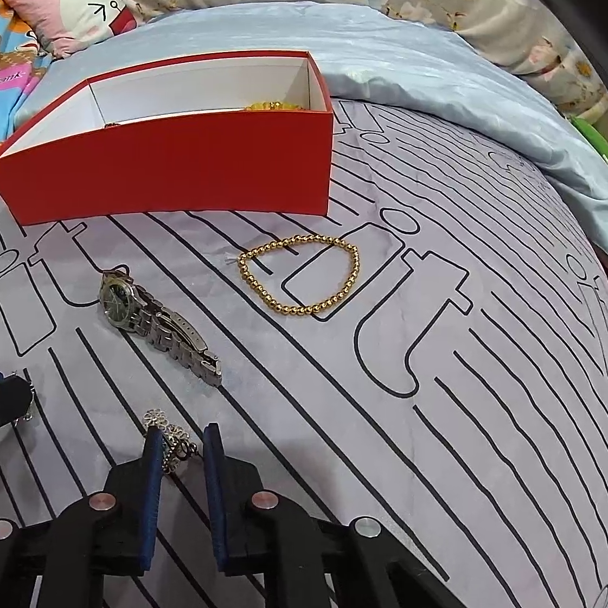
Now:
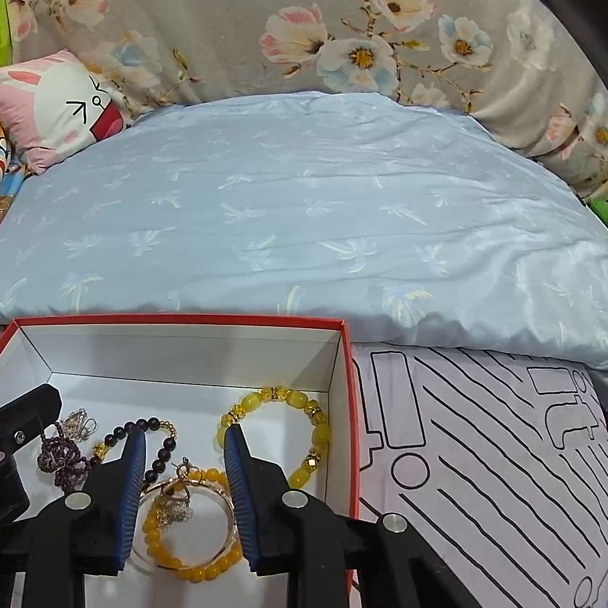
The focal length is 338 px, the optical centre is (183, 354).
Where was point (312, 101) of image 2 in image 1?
[306, 7]
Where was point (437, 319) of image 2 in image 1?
[381, 82]
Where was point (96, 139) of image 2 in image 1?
[114, 33]
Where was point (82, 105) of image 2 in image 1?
[101, 7]
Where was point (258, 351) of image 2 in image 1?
[258, 75]
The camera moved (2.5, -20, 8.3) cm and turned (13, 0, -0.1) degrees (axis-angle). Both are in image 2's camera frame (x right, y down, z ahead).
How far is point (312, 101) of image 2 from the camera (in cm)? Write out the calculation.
In image 1: (306, 7)
Lens distortion: too large to triangulate
Depth by eye: about 60.7 cm
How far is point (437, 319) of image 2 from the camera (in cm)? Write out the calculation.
In image 1: (381, 82)
Lens distortion: too large to triangulate
Depth by eye: about 18.6 cm
